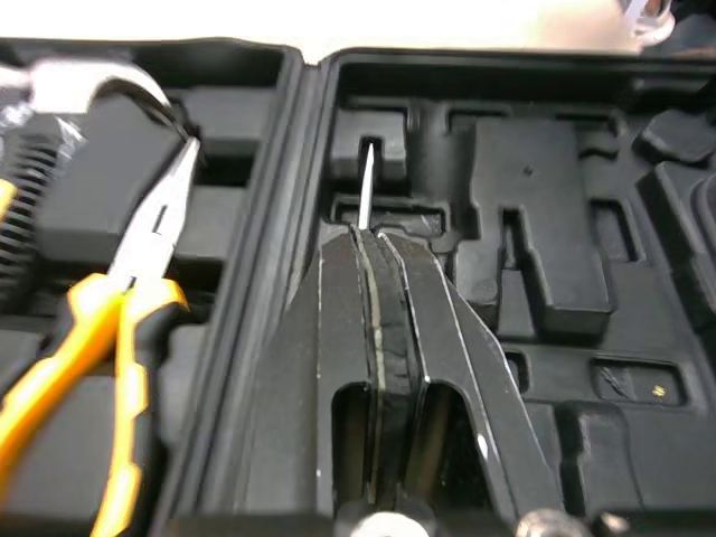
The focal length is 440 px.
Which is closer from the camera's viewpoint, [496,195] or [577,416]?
[577,416]

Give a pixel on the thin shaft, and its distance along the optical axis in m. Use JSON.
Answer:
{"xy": [367, 186], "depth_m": 0.173}

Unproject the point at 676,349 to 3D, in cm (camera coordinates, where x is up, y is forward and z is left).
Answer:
(-2.8, 14.3, -10.6)

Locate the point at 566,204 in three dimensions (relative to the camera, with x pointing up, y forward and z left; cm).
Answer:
(2.4, 16.8, -8.1)

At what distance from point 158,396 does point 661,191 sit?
19.1 cm

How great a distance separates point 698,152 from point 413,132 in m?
0.118

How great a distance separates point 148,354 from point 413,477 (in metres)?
0.094

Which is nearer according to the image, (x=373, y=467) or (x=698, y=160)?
(x=373, y=467)

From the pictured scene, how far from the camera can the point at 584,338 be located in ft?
0.466

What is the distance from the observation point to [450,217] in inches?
6.93

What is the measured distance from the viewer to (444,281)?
0.233 feet

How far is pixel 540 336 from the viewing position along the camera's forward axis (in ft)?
0.472

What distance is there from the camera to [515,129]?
0.190 meters

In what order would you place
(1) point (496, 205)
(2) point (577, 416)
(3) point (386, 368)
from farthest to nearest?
(1) point (496, 205), (2) point (577, 416), (3) point (386, 368)

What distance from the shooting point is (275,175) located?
166 millimetres

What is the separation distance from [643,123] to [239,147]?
18.1 cm

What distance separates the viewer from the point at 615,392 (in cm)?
13.9

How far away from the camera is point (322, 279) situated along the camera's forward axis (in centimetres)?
7.0
